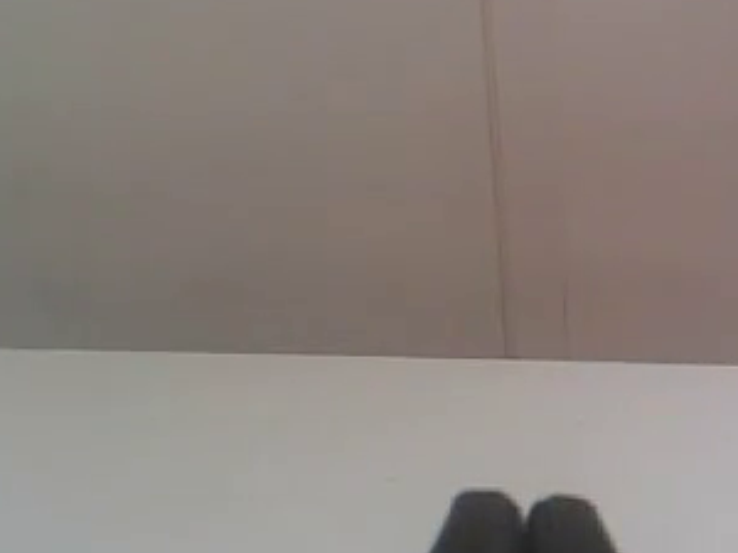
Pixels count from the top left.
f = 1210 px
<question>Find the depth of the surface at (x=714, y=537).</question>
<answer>About 55 cm</answer>
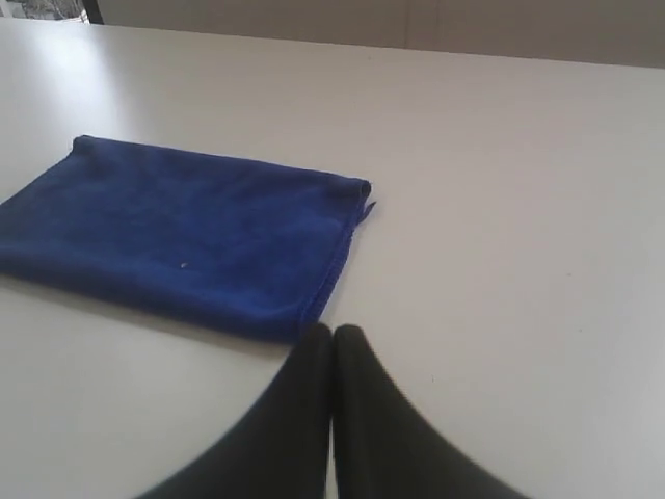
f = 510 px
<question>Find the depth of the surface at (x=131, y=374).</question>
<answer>About 30 cm</answer>
